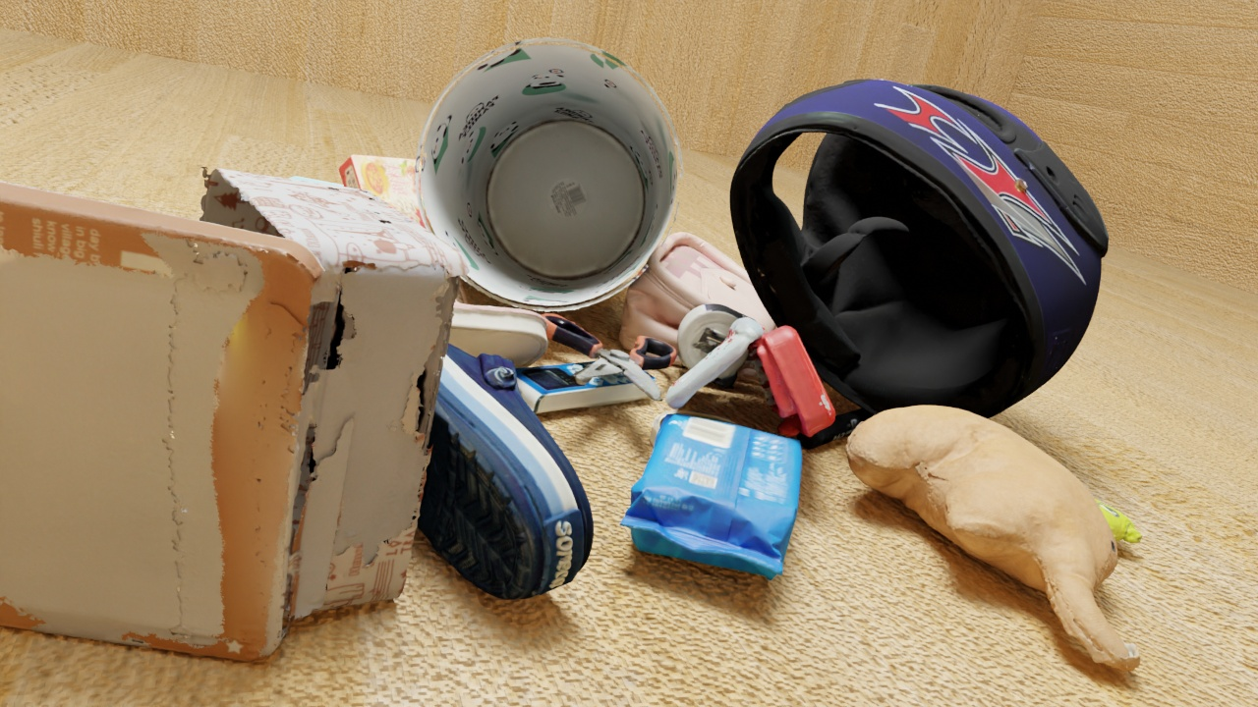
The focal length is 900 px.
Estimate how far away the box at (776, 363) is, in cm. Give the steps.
Edges: (674, 382), (834, 421)
Physical span ≈ 12.2 cm
Apparent span = √((834 − 674)² + (421 − 382)²) = 165 px
Depth = focal length × physical span ÷ apparent span = 900 × 12.2 ÷ 165 = 66.5 cm
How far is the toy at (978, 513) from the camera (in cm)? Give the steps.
Edges: (848, 435), (1139, 661)
Physical span ≈ 23.5 cm
Apparent span = √((1139 − 848)² + (661 − 435)²) = 368 px
Depth = focal length × physical span ÷ apparent span = 900 × 23.5 ÷ 368 = 57.5 cm
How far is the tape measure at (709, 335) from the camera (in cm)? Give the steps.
Edges: (715, 303), (715, 387)
Physical span ≈ 7.3 cm
Apparent span = 387 − 303 = 84 px
Depth = focal length × physical span ÷ apparent span = 900 × 7.3 ÷ 84 = 78.2 cm
